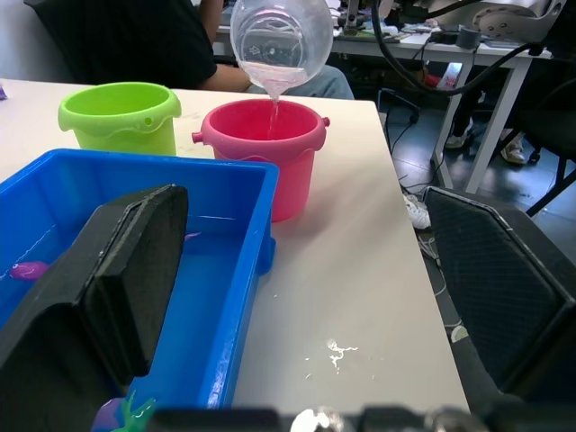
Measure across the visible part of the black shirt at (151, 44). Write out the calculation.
Real size ≈ 30.2 cm
Endpoints: (85, 44), (210, 44)
Size in pixels = 210 − 85 = 125 px
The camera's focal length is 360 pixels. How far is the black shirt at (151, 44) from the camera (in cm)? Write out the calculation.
Depth = focal length × real size / size in pixels = 360 × 30.2 / 125 = 87.0 cm
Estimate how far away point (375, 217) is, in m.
0.364
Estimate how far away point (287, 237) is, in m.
0.329
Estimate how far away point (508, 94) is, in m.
1.131
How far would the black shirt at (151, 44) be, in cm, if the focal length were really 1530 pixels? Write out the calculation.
Depth = focal length × real size / size in pixels = 1530 × 30.2 / 125 = 369.6 cm
